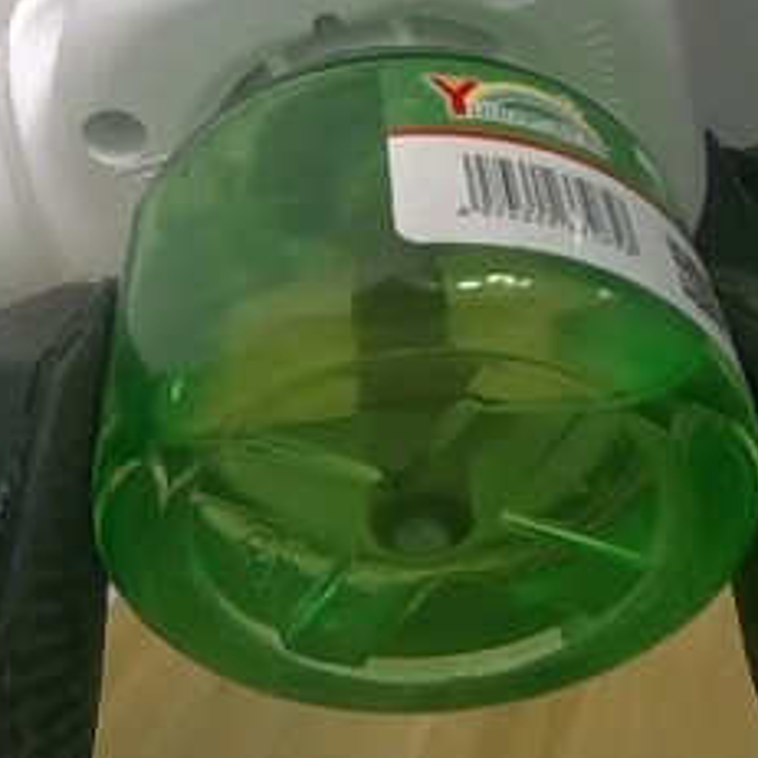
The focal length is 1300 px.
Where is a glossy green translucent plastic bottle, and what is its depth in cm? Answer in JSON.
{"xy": [424, 464], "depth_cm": 8.0}
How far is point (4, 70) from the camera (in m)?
0.114
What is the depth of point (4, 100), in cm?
11.3
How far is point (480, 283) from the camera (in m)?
0.075
